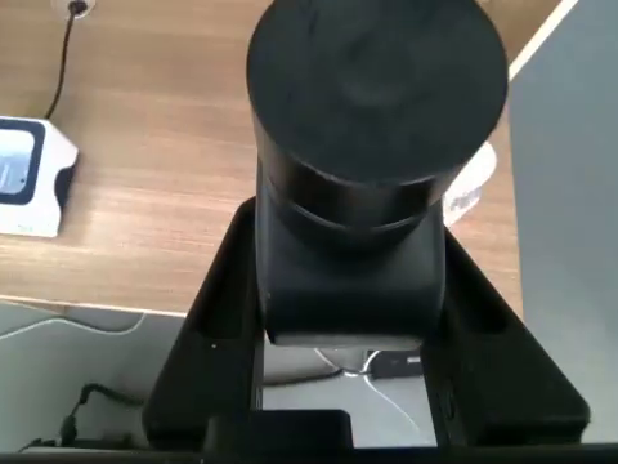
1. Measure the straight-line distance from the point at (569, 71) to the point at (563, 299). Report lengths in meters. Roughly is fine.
0.80 m
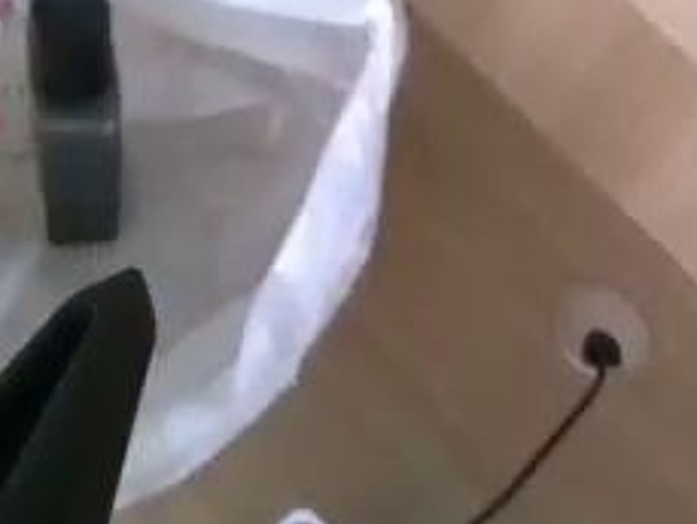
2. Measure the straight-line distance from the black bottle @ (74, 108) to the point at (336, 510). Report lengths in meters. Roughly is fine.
0.21 m
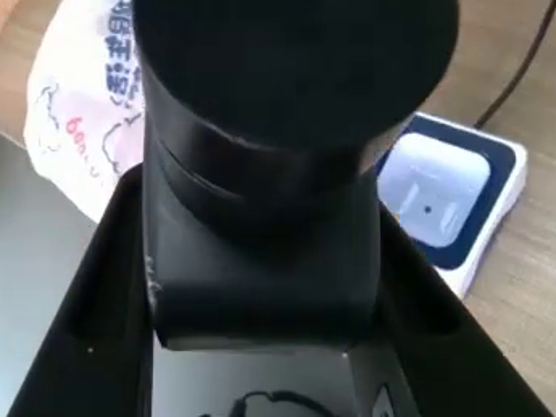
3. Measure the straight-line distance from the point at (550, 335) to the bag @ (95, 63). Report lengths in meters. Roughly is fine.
0.41 m
